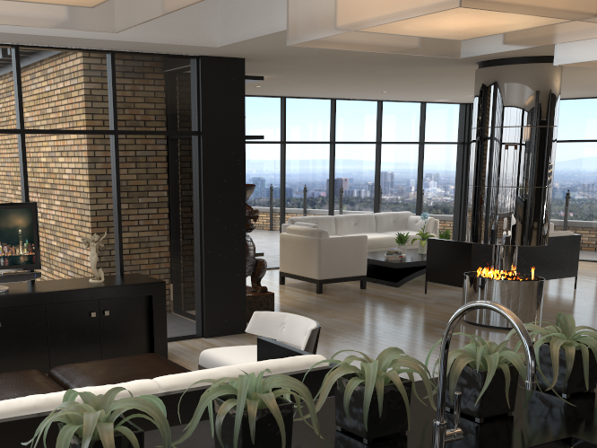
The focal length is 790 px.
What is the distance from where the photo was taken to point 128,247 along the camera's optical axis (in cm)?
755

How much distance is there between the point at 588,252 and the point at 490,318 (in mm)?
6429

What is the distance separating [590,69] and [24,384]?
752 centimetres

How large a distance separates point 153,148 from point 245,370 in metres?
4.25

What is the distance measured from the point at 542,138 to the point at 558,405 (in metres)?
6.28

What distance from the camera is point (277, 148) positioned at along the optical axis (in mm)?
13105

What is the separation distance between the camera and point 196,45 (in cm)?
712

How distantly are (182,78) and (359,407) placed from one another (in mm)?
6149

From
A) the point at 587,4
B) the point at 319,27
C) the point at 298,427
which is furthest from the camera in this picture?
the point at 298,427

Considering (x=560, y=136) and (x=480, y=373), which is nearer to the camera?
(x=480, y=373)

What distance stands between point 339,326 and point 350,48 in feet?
22.3

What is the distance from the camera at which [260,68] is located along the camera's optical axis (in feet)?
29.5

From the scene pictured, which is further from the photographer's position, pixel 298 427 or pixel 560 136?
pixel 560 136

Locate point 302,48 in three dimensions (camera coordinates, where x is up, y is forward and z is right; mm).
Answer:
(1539, 7424, 25)

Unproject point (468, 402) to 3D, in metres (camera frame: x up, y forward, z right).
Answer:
(-0.51, 2.25, 0.48)

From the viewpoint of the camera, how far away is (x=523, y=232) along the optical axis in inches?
329

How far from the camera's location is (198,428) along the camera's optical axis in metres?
2.11

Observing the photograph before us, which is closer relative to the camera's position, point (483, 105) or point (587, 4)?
point (587, 4)

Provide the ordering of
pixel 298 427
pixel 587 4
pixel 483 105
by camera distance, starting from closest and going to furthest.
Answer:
pixel 587 4
pixel 298 427
pixel 483 105

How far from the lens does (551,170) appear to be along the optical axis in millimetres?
8373

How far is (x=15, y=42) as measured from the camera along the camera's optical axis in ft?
22.1

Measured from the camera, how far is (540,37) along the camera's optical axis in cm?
198

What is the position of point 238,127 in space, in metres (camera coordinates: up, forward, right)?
(0.94, 8.03, -0.60)
